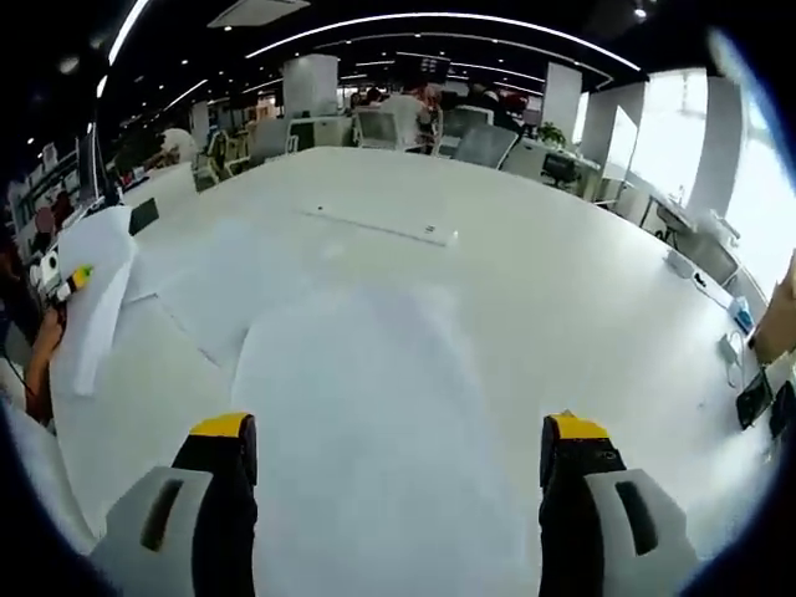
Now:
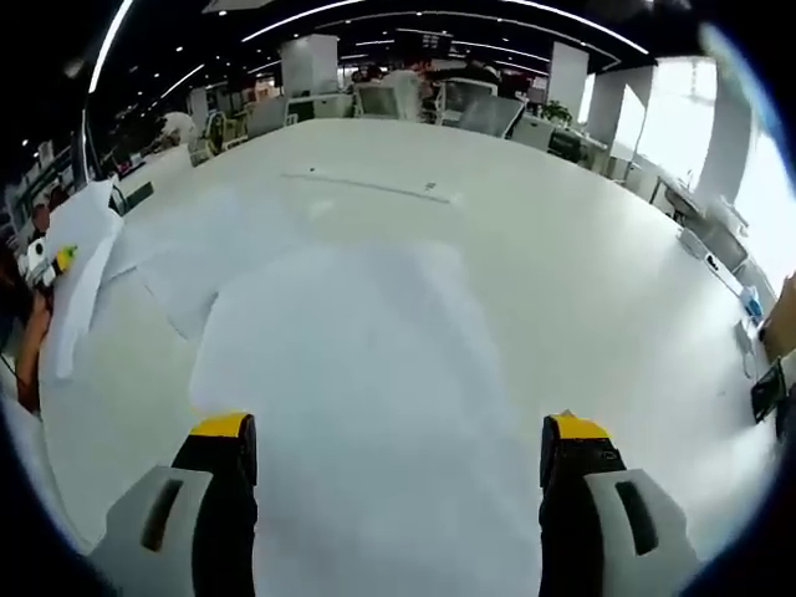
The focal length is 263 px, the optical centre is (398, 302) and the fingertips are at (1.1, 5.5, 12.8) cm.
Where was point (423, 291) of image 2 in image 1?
[424, 330]
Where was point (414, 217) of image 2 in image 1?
[416, 260]
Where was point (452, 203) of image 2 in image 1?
[449, 245]
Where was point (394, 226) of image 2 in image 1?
[399, 270]
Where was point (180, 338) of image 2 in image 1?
[210, 365]
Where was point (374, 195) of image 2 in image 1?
[380, 238]
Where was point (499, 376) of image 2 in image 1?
[490, 404]
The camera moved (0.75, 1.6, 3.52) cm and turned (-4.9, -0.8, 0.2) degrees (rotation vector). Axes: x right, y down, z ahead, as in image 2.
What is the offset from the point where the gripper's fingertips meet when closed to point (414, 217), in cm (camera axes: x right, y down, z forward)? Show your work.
Same point in image 1: (416, 260)
Lens distortion: too large to triangulate
Depth by eye ~ 27.3 cm
Right of the camera ~ 1.8 cm
Down from the camera ~ -9.2 cm
Offset = (right, down, depth) - fingertips = (1.8, -9.2, 27.3) - (1.1, 5.5, 12.8) = (0.7, -14.7, 14.5) cm
Between the fingers? no
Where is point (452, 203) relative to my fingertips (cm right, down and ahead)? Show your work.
Same point in image 1: (449, 245)
Lens distortion: too large to triangulate
Depth by eye ~ 30.0 cm
Right of the camera ~ 6.5 cm
Down from the camera ~ -12.1 cm
Offset = (right, down, depth) - fingertips = (6.5, -12.1, 30.0) - (1.1, 5.5, 12.8) = (5.4, -17.6, 17.2) cm
Between the fingers? no
